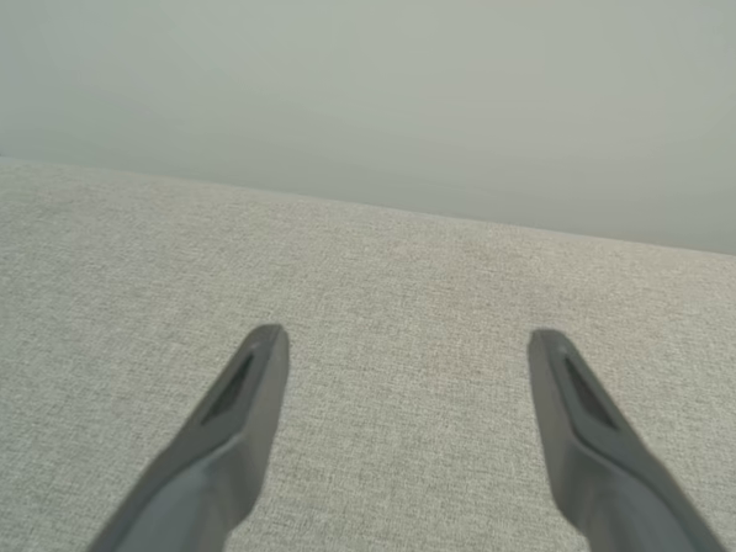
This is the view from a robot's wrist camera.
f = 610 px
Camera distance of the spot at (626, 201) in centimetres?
57.9 centimetres.

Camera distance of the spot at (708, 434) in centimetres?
27.3 centimetres.

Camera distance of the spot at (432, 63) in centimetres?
55.4 centimetres.

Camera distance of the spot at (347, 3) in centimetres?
54.5 centimetres.

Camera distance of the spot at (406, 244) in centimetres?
38.9 centimetres.

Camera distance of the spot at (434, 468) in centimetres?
25.1 centimetres.

